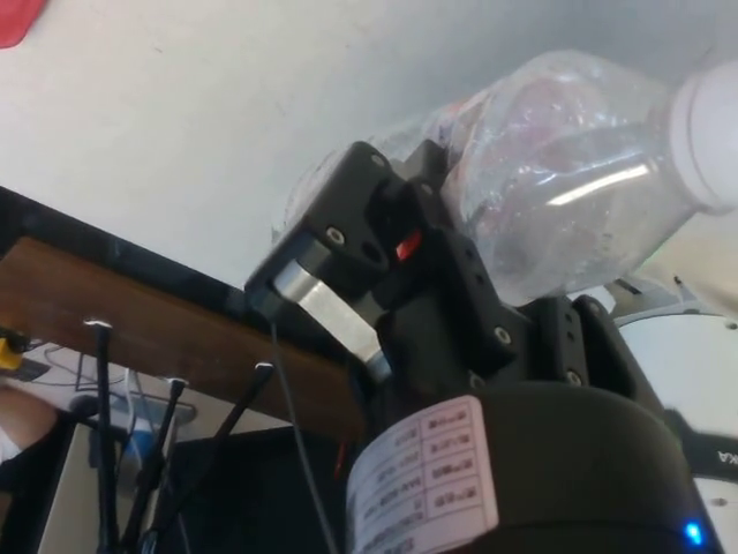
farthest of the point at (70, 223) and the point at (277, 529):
The point at (277, 529)
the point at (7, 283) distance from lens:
98.0 cm
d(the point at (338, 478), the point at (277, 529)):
19.3 cm
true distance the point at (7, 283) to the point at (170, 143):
56.8 cm
